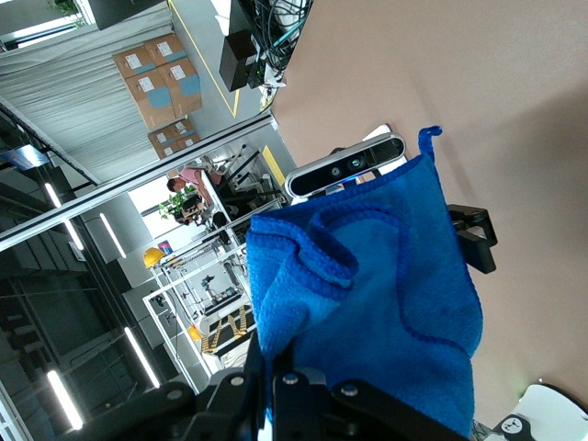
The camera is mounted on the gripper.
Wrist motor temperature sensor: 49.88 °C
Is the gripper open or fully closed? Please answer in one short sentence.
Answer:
The gripper appears to be closed on the item between its jaws.
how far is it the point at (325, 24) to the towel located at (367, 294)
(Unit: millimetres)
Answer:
789
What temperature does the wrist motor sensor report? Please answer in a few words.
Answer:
49.88 °C
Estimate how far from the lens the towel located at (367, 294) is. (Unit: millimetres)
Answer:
165
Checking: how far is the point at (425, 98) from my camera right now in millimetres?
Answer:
637
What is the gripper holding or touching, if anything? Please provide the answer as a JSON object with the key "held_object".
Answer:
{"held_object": "blue cloth"}
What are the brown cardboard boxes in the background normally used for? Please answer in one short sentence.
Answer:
Cardboard boxes are normally used for storing or shipping goods.
